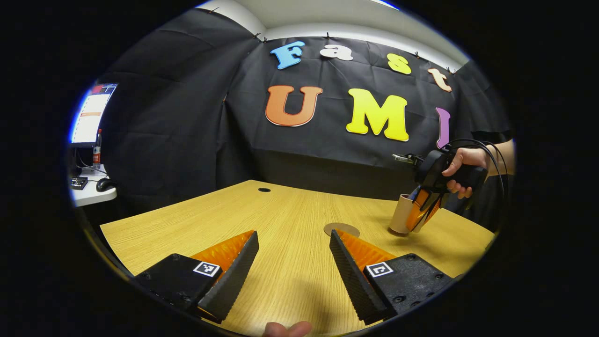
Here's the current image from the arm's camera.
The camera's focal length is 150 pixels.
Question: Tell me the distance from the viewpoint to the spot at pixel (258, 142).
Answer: 29.2 inches.

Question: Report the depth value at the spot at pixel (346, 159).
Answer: 27.2 inches.

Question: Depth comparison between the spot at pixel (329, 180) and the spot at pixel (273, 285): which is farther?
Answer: The spot at pixel (329, 180).

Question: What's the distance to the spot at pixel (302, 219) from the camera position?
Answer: 14.9 inches.

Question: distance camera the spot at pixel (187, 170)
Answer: 24.8 inches.

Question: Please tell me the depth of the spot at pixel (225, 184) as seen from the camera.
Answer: 31.2 inches.

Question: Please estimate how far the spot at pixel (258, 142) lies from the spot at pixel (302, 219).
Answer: 20.8 inches.

